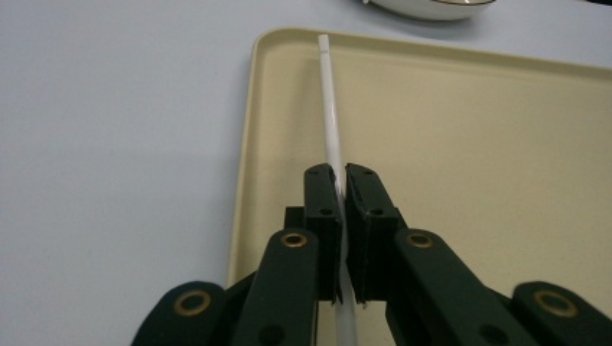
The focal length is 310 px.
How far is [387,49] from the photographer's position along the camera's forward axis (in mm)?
246

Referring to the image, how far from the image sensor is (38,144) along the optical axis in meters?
0.15

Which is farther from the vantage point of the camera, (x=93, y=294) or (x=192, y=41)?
(x=192, y=41)

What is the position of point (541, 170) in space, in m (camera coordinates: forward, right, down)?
(0.193, 0.146, -0.002)

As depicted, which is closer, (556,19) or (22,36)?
(22,36)

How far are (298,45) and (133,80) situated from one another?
116mm

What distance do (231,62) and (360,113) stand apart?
96mm

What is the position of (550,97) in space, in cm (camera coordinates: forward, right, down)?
(25.1, 19.7, -6.1)

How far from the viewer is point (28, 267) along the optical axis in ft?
0.38

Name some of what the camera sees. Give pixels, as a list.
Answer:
- thin white stick [331,123]

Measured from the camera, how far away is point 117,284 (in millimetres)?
117

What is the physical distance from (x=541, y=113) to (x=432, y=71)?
87 millimetres

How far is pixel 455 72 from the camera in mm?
251

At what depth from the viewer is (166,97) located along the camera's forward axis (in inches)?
7.26

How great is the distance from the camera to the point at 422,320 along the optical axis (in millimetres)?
57

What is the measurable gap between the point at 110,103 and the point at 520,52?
35.4 centimetres

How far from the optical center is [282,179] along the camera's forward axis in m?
0.16

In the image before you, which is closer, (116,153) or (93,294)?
(93,294)
